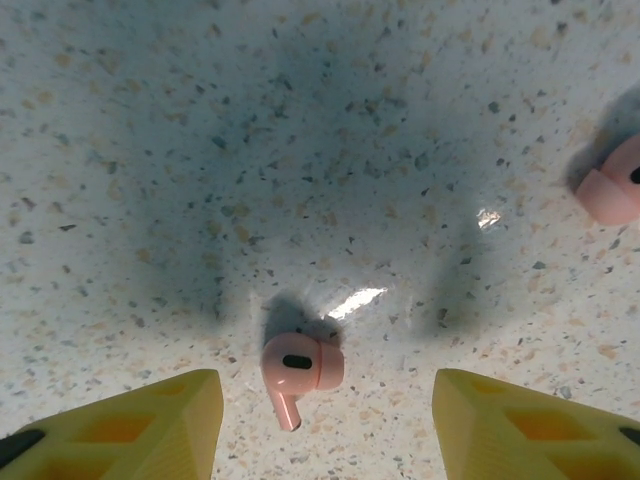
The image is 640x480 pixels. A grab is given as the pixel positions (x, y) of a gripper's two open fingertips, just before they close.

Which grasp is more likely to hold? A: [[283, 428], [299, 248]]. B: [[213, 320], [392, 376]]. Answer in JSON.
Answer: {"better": "B", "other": "blocked"}

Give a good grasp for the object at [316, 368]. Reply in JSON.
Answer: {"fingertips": [[287, 397], [323, 298]]}

